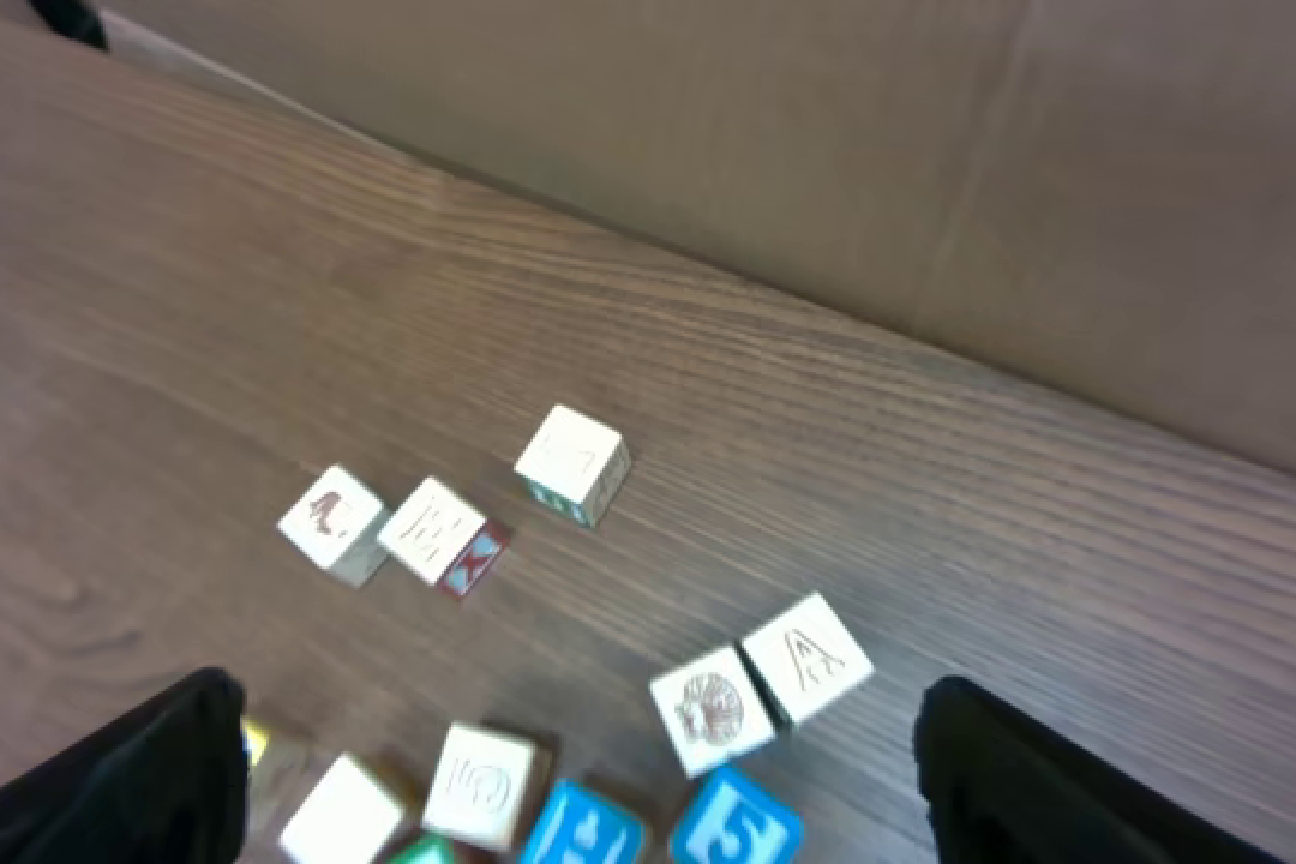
Question: If someone pokes the right side of the white cube at x=706, y=694 from the camera's perspective, does it slide closer or farther with respect to the pale cube at x=332, y=524?
(1) farther
(2) closer
Answer: 2

Question: If this image were rotated a full 360 degrees, on which side of the white cube at x=706, y=694 would the pale cube at x=332, y=524 be, left or right?
(1) left
(2) right
Answer: 1

